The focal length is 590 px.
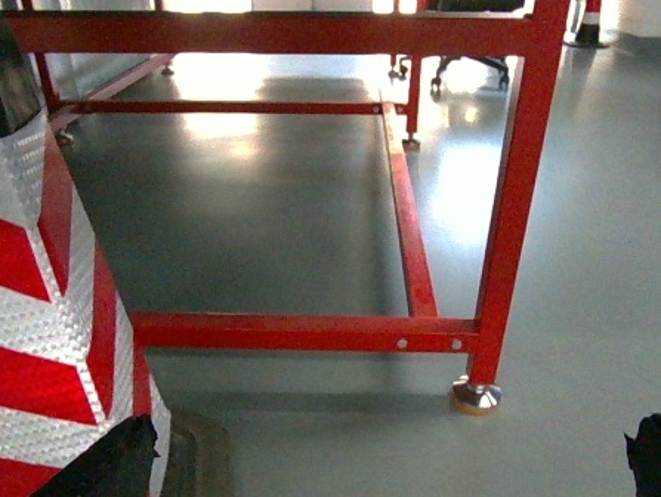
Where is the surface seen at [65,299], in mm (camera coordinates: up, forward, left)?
(-44, 507, 227)

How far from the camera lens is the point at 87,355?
53.0 centimetres

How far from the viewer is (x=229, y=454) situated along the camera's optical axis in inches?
30.84

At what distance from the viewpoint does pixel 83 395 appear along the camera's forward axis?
530mm

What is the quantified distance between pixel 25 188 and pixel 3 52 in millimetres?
106

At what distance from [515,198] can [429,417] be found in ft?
1.174

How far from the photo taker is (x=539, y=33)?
25.10 inches

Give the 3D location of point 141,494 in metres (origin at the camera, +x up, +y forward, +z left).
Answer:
(-0.039, 0.091, 0.030)

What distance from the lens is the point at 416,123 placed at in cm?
200.7

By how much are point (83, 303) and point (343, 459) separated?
43.7 centimetres

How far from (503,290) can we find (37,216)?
0.574m

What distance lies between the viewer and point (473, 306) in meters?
1.151

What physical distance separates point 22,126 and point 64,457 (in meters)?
0.301

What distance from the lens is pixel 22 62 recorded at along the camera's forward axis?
19.99 inches

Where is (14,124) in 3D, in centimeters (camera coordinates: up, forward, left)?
(9.6, 47.1, 24.7)

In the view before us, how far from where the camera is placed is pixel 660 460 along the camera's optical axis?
0.090m

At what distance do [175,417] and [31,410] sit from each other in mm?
332

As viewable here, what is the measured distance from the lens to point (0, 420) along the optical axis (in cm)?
52.2

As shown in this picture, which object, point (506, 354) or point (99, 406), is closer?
point (99, 406)

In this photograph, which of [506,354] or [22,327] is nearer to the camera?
[22,327]
